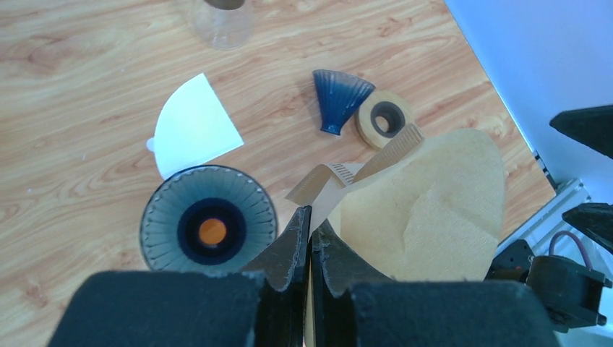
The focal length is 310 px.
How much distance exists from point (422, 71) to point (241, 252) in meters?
0.468

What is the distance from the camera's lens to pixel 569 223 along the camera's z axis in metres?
0.173

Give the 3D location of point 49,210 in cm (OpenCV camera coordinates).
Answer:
(-30.4, 3.9, 35.8)

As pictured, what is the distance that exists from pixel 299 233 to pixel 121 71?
425 mm

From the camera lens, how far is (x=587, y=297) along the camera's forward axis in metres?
0.374

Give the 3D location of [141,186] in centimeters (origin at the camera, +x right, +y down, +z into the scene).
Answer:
(-21.5, 1.3, 39.1)

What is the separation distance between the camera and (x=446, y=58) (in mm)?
589

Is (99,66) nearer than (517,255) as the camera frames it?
Yes

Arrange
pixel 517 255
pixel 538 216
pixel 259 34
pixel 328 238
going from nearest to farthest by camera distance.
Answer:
pixel 328 238
pixel 259 34
pixel 517 255
pixel 538 216

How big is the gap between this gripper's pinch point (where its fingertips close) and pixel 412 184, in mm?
52

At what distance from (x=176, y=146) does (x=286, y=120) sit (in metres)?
0.158

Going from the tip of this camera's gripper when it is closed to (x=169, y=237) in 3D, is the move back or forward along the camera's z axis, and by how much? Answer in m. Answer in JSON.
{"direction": "forward", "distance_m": 0.106}

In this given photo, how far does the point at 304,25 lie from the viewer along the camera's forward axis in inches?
20.10

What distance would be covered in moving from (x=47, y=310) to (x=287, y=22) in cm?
49.5

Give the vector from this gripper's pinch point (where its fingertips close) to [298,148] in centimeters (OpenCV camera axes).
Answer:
(-1.8, -5.9, 31.5)

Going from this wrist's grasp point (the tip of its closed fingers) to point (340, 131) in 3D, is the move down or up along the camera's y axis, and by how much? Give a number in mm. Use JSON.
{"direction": "up", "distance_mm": 85}

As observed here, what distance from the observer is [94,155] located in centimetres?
38.2

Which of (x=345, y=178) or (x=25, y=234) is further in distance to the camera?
(x=25, y=234)

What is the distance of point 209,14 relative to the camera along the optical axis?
0.453 metres

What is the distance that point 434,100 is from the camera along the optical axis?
559 mm

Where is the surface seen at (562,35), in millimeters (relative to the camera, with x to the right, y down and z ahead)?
(436, -245, 539)

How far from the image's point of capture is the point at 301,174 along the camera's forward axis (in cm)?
45.7

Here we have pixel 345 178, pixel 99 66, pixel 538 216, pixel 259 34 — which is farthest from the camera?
pixel 538 216

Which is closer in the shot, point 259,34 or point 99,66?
point 99,66

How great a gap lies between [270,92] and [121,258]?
0.296m

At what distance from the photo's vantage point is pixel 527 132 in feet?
2.173

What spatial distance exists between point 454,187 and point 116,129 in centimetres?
40.7
